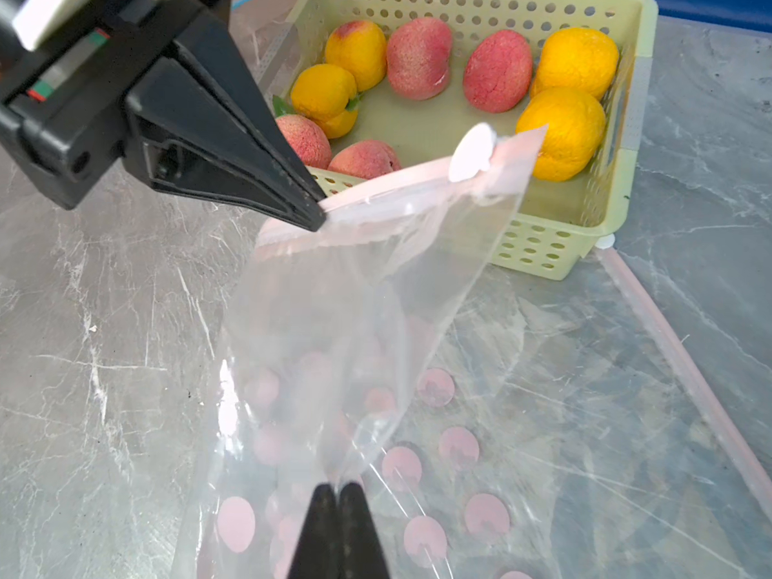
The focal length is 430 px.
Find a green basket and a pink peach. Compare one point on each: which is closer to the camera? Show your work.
Green basket: at (539, 254), depth ≈ 30.3 cm
Pink peach: at (419, 44), depth ≈ 38.1 cm
Compare the depths: 30.3 < 38.1
Closer to the camera: green basket
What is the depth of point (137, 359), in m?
0.378
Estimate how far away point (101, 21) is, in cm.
14.1
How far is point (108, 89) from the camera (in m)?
0.136
